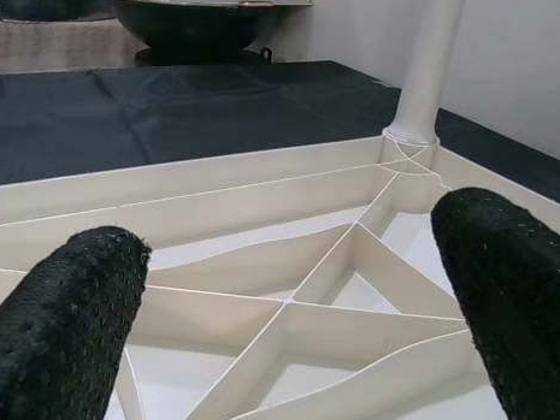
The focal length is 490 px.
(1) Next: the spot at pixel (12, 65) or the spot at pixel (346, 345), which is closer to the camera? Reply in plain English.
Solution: The spot at pixel (346, 345), by the look of it.
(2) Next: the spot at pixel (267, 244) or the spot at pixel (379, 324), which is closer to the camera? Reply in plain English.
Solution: The spot at pixel (379, 324), by the look of it.
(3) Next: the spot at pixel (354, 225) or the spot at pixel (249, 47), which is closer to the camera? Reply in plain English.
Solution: The spot at pixel (354, 225), by the look of it.
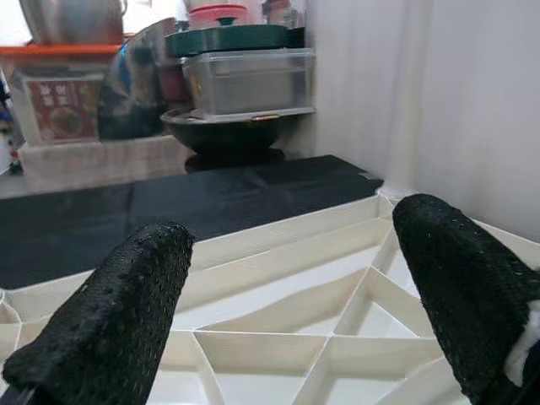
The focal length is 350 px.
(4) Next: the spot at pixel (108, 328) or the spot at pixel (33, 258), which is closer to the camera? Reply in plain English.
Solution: The spot at pixel (108, 328), by the look of it.
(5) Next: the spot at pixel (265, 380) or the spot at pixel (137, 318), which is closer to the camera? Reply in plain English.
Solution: The spot at pixel (137, 318), by the look of it.
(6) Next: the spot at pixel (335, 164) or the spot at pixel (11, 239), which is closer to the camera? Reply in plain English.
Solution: The spot at pixel (11, 239), by the look of it.
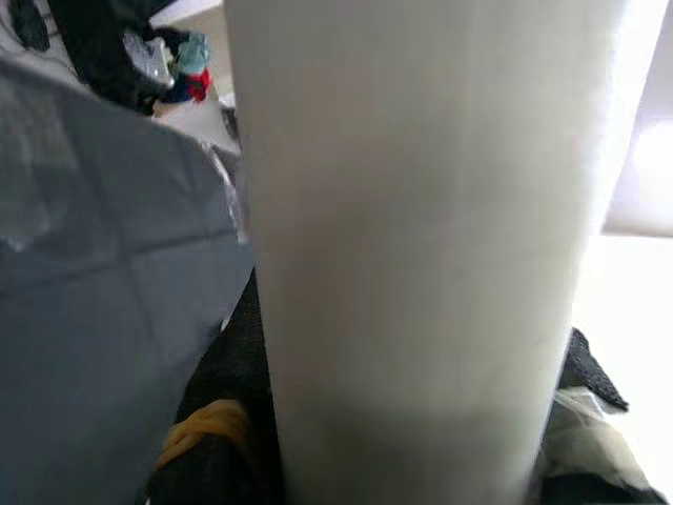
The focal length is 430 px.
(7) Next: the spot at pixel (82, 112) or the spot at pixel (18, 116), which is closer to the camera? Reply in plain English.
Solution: The spot at pixel (18, 116), by the look of it.
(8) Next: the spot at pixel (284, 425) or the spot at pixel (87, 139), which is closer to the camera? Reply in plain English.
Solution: The spot at pixel (284, 425), by the look of it.
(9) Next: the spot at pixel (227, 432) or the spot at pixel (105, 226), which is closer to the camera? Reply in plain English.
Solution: The spot at pixel (227, 432), by the look of it.
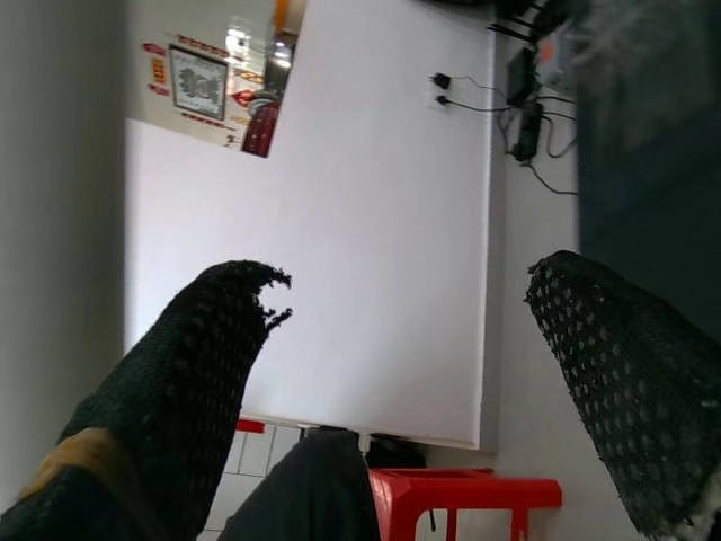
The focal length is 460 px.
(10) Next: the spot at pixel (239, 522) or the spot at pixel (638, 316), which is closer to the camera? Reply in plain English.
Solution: The spot at pixel (638, 316), by the look of it.
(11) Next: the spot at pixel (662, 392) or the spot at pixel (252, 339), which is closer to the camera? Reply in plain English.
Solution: The spot at pixel (662, 392), by the look of it.
